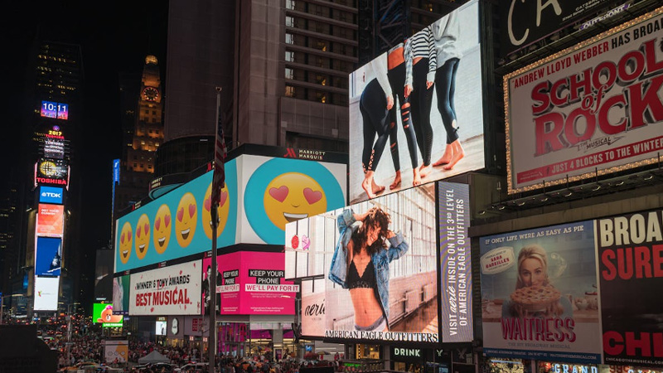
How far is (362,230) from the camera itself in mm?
36750

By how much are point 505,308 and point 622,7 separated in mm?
12370

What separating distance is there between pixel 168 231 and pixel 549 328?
56.2 meters

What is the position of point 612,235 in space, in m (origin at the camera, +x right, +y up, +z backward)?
(9.59, -1.69, -23.38)

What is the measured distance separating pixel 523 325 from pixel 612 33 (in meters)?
11.5

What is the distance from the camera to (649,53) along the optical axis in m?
23.5

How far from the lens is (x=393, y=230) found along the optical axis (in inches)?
1359

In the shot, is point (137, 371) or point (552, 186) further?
point (137, 371)

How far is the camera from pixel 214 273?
69.6 ft

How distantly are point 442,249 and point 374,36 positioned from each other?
20078 millimetres

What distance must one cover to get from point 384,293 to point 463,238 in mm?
5513

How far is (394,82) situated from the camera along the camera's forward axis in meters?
38.6

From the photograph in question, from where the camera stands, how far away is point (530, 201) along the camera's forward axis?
28188 mm

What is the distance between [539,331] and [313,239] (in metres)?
18.0

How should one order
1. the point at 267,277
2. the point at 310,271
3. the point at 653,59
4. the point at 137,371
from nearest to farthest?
1. the point at 653,59
2. the point at 137,371
3. the point at 310,271
4. the point at 267,277

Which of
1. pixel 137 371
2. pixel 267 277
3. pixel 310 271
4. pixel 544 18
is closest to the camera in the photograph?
pixel 544 18

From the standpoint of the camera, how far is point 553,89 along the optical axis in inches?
1072

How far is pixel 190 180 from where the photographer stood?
226 ft

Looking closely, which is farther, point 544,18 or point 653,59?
point 544,18

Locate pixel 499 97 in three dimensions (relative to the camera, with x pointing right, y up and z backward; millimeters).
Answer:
(8379, 4448, -34125)

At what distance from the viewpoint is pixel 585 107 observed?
85.0 ft

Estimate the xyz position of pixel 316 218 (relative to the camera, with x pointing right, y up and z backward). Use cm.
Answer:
(-88, -194, -4150)
